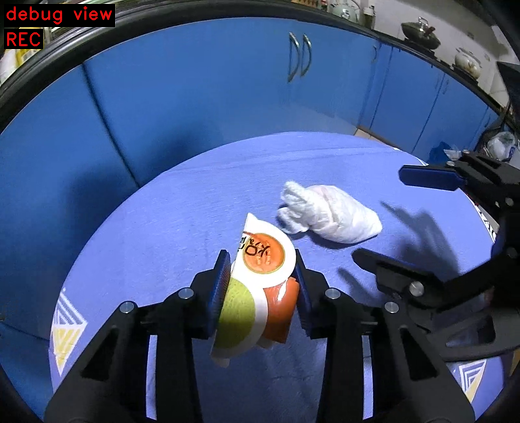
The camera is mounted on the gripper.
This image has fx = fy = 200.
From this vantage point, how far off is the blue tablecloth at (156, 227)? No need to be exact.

0.15 meters.

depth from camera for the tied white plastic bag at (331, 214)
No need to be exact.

0.13 meters.

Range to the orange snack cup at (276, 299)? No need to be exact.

0.09 meters.

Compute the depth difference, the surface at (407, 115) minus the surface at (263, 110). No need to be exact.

0.62 meters.

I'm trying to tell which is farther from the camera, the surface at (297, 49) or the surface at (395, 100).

The surface at (395, 100).

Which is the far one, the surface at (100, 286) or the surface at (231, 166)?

The surface at (231, 166).

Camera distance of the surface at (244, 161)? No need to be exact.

0.20 meters.

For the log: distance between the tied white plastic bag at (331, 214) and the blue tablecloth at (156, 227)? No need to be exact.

0.14 meters.

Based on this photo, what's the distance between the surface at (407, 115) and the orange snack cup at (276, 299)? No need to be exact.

1.49 meters.

